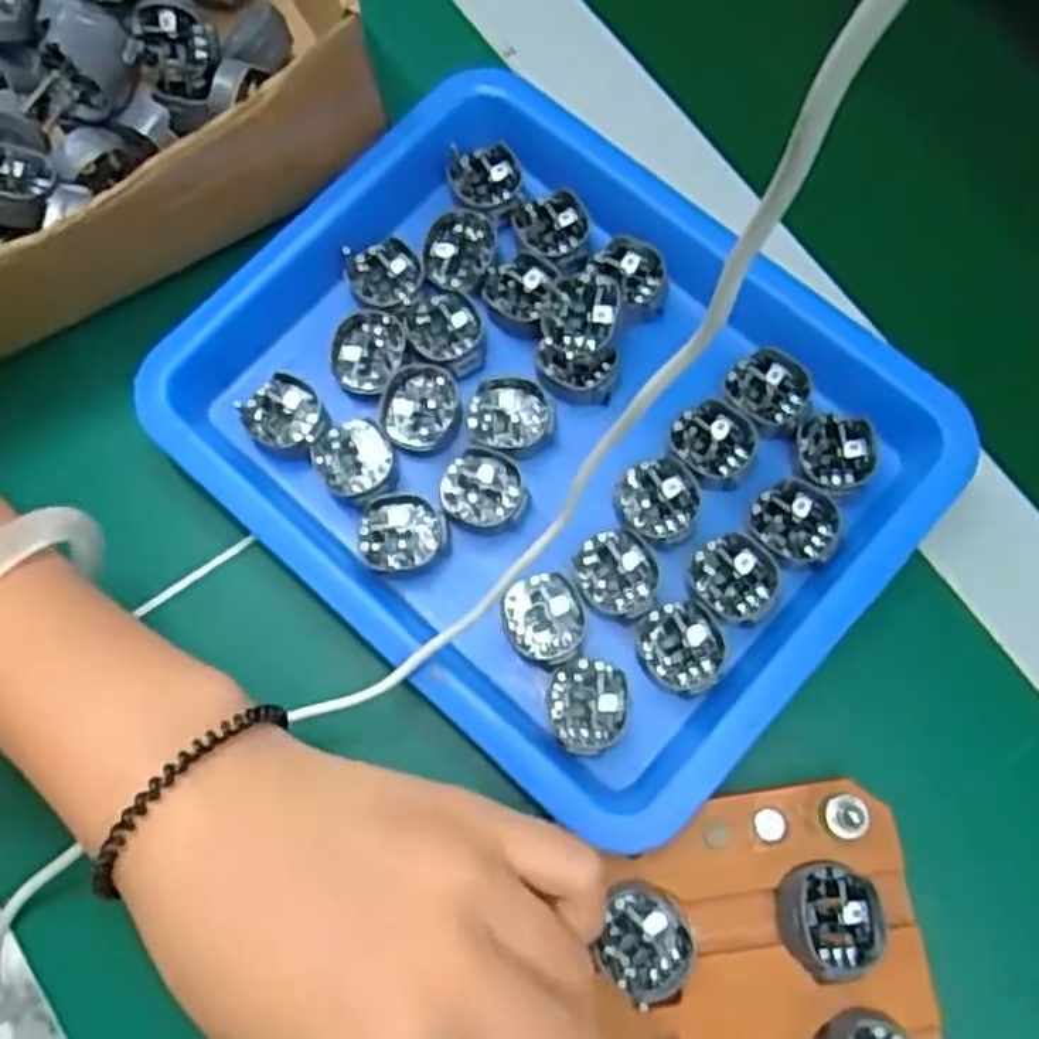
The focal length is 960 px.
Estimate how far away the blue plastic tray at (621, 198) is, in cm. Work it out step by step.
Endpoints: (307, 206), (813, 675)
Real size ≈ 22.3 cm
Size in the image = √((813 - 307)² + (675 - 206)²) = 690 px
Distance from the camera = focal length × real size / size in the image = 960 × 22.3 / 690 = 31.0 cm
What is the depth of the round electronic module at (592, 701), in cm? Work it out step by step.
Endpoints: (587, 658), (587, 757)
Real size ≈ 3.0 cm
Size in the image = 757 - 658 = 99 px
Distance from the camera = focal length × real size / size in the image = 960 × 3.0 / 99 = 29.1 cm
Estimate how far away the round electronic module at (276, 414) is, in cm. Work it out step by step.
Endpoints: (253, 441), (314, 391)
Real size ≈ 2.6 cm
Size in the image = √((314 - 253)² + (441 - 391)²) = 79 px
Distance from the camera = focal length × real size / size in the image = 960 × 2.6 / 79 = 31.6 cm
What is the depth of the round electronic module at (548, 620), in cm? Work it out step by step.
Endpoints: (543, 573), (543, 668)
Real size ≈ 2.9 cm
Size in the image = 668 - 573 = 95 px
Distance from the camera = focal length × real size / size in the image = 960 × 2.9 / 95 = 29.3 cm
